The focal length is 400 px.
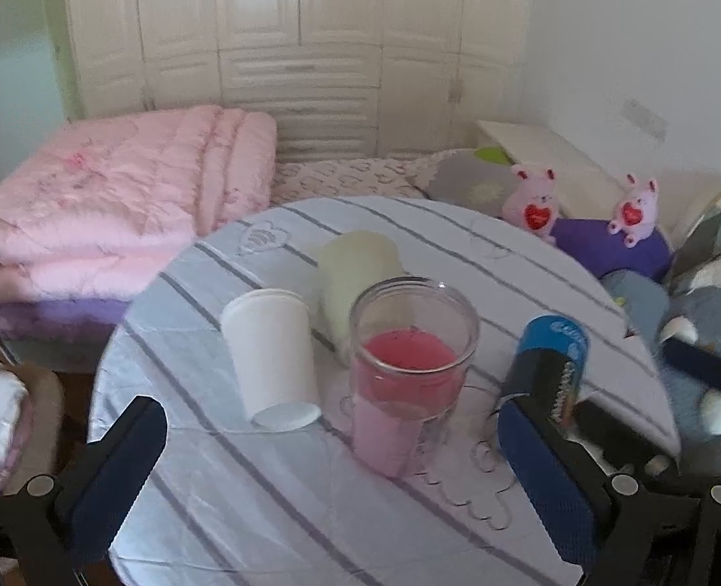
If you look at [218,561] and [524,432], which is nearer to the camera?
[524,432]

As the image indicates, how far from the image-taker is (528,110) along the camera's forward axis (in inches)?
73.14

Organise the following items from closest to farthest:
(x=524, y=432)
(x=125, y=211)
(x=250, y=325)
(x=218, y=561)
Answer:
(x=524, y=432), (x=218, y=561), (x=250, y=325), (x=125, y=211)

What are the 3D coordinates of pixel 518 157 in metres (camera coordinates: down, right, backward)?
(-0.496, 0.595, -1.363)

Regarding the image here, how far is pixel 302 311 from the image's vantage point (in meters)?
0.314

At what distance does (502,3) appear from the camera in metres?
1.563

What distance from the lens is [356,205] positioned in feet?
1.753

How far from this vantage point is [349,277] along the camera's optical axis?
0.330 meters

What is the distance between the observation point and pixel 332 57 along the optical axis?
1.693 metres

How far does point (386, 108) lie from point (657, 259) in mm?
1521

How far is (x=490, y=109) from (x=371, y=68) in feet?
2.258

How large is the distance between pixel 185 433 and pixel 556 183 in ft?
4.375

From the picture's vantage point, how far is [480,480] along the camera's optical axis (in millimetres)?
264

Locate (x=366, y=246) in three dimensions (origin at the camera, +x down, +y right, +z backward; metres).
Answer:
(-0.040, 0.005, -0.347)

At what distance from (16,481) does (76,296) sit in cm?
49.6

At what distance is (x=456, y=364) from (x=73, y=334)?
107.4 centimetres

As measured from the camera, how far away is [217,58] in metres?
1.602

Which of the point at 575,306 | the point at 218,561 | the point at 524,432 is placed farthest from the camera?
the point at 575,306

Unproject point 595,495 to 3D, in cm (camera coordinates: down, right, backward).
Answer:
(4.2, 4.9, -6.5)

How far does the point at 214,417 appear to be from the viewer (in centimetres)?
28.9

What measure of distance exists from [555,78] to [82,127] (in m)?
2.107

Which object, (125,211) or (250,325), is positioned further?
(125,211)

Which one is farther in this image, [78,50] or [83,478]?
[78,50]
